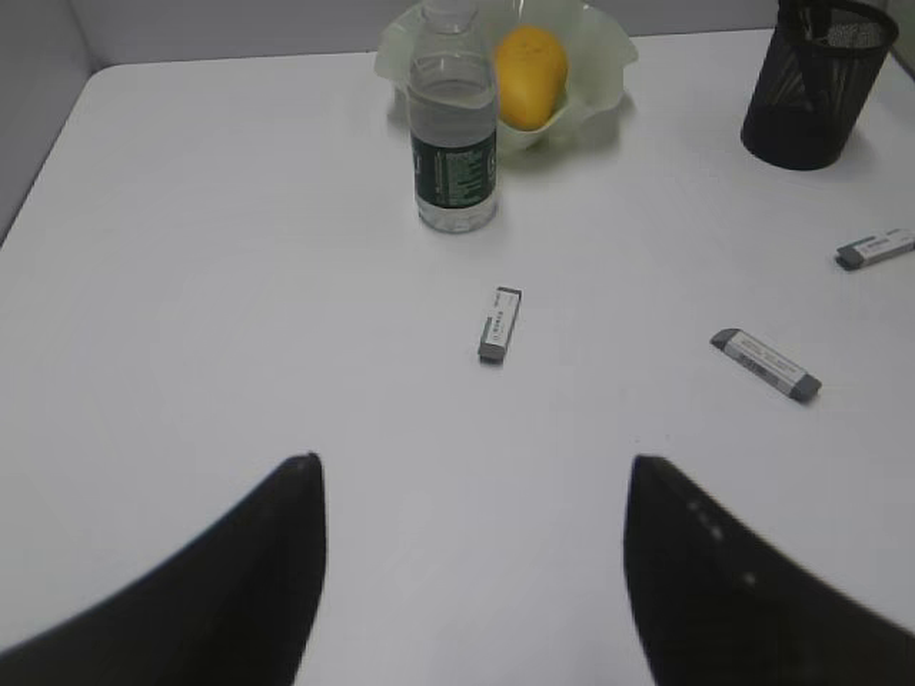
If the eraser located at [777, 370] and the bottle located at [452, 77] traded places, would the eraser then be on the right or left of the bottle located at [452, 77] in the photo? left
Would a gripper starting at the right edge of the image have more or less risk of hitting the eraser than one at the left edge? more
